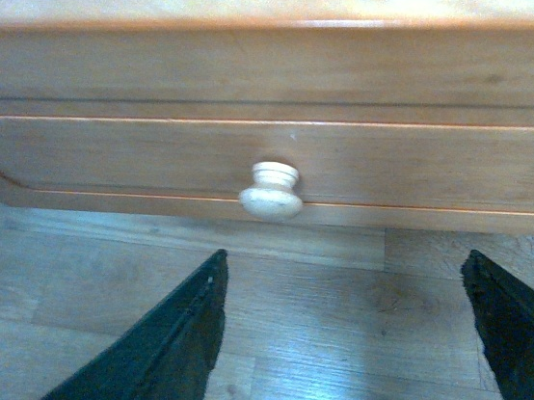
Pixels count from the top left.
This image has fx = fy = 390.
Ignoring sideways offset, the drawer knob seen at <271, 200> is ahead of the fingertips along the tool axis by 44 mm.
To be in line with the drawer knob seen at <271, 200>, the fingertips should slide 22 mm left.
